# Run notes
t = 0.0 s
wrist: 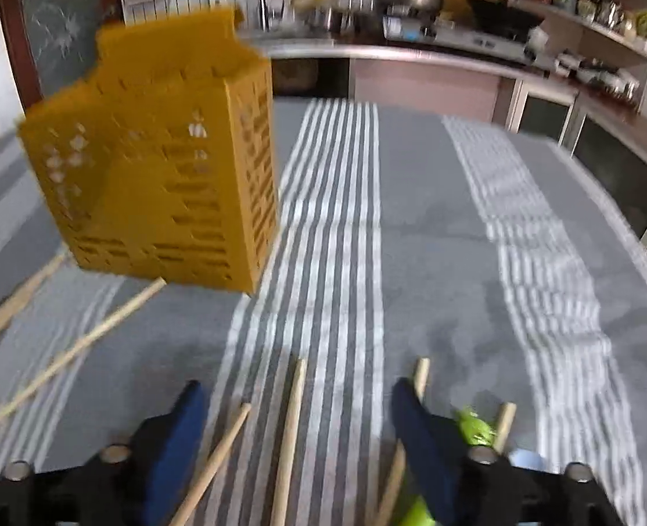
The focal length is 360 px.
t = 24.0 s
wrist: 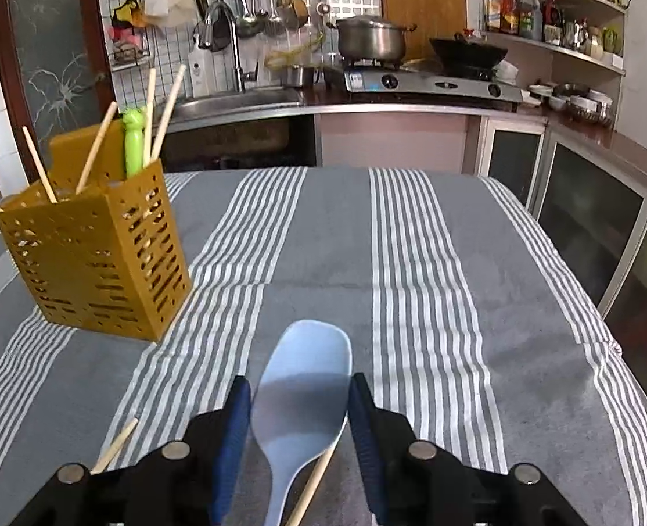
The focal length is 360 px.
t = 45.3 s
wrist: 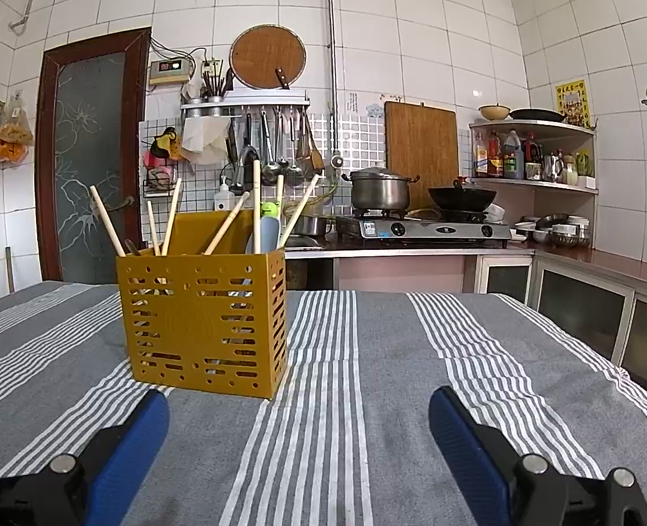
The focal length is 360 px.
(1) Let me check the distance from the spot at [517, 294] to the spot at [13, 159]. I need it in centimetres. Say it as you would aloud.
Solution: two hundred fifty-four centimetres
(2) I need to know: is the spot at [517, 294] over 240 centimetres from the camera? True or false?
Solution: false
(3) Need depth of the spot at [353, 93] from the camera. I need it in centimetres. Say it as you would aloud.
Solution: one hundred sixty-seven centimetres
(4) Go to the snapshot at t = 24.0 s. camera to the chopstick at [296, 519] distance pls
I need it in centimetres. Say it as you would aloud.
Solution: fifteen centimetres
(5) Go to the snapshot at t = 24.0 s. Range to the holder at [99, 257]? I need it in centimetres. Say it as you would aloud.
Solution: twenty-two centimetres
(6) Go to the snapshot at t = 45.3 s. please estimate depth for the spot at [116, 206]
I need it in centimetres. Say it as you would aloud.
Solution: one hundred fifty-three centimetres
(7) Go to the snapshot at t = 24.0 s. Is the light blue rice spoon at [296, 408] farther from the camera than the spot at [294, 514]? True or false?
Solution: false
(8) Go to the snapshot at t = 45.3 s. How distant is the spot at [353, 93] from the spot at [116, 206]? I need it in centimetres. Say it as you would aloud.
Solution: one hundred thirty-one centimetres
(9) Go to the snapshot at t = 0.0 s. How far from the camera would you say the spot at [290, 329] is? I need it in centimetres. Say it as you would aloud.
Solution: twenty centimetres
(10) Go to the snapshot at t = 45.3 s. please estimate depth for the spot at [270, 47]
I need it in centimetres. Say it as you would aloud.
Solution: one hundred fifty-three centimetres
